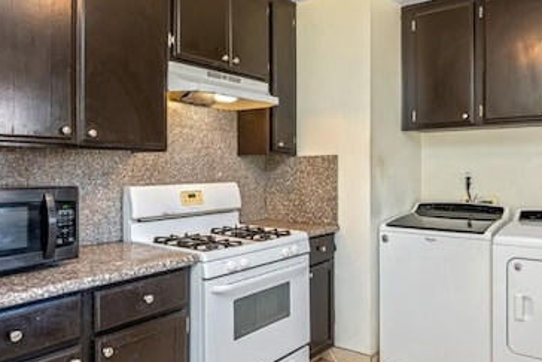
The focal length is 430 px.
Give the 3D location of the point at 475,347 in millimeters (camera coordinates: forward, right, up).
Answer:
(2357, 1147, -927)

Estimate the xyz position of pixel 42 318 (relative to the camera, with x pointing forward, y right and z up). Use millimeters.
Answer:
(1503, -729, -439)

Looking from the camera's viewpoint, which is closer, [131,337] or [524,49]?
[131,337]

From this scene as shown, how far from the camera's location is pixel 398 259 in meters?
2.63

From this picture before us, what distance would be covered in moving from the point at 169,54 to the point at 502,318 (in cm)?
217

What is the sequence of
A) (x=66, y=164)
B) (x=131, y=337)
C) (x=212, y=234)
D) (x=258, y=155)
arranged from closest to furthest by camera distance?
(x=131, y=337) < (x=66, y=164) < (x=212, y=234) < (x=258, y=155)

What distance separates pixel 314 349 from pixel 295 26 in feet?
6.96

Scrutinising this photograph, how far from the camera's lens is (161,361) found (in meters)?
1.86

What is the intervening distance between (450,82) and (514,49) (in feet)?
1.39

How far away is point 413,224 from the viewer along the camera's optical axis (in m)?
2.65

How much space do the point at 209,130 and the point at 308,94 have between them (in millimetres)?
714

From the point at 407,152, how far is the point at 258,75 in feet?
4.01

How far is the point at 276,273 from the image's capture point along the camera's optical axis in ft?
7.38

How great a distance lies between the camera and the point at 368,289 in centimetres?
271

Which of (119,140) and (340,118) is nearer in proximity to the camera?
(119,140)

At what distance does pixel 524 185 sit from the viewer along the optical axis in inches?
110

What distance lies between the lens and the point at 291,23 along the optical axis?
2925mm

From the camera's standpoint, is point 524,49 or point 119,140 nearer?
point 119,140

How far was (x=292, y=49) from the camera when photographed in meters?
2.94

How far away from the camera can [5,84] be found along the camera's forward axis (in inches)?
64.5

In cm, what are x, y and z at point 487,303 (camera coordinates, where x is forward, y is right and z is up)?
(231, 119, -67)

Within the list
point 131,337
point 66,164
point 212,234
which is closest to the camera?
point 131,337

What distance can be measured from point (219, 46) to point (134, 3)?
53 centimetres
